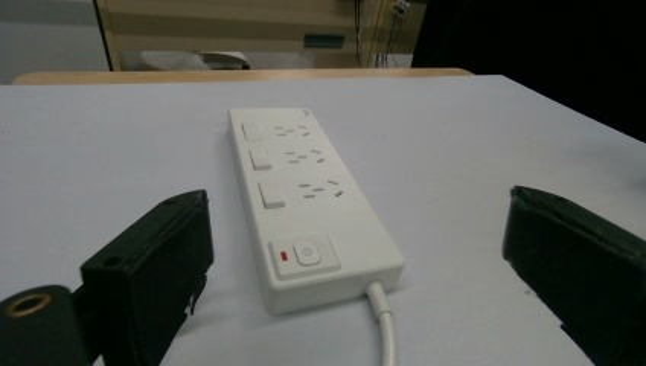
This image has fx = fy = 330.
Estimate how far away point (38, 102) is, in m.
0.329
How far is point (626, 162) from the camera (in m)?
0.437
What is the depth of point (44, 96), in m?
0.340
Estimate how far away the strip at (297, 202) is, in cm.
25.2
